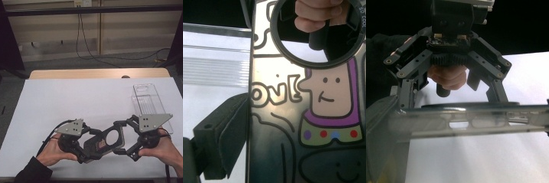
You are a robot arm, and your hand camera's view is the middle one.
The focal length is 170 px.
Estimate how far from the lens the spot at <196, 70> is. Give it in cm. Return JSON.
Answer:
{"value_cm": 35.6}
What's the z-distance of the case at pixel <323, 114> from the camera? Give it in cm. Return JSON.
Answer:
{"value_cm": 7.8}
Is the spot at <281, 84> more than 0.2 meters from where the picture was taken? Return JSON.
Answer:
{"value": false}
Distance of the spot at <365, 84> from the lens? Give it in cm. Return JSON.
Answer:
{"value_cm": 7.7}
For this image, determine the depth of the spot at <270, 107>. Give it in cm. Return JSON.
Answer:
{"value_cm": 8.3}
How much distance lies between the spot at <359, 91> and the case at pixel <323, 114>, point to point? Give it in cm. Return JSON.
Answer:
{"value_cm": 2.1}
